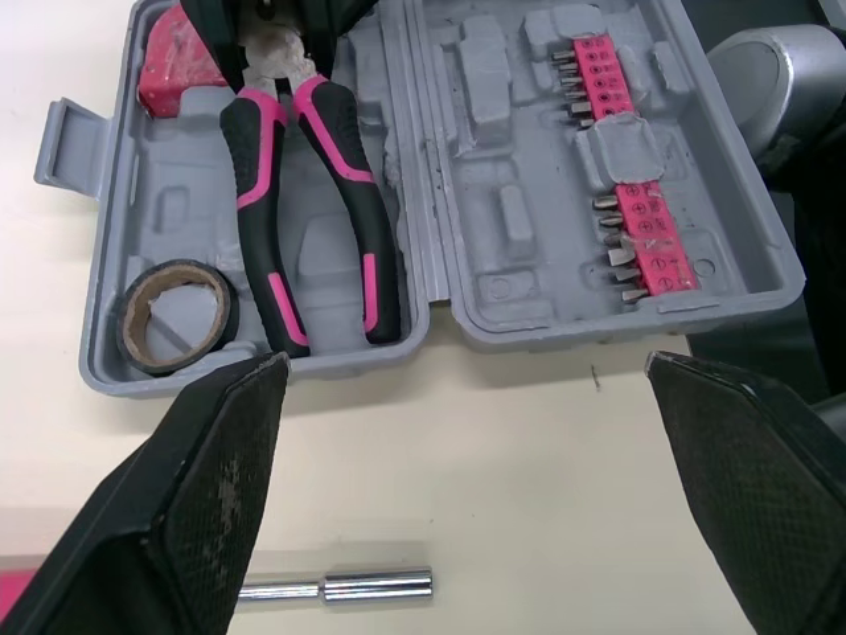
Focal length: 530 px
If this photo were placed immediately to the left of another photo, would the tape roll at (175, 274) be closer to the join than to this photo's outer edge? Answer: no
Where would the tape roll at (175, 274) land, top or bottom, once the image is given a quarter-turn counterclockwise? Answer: bottom
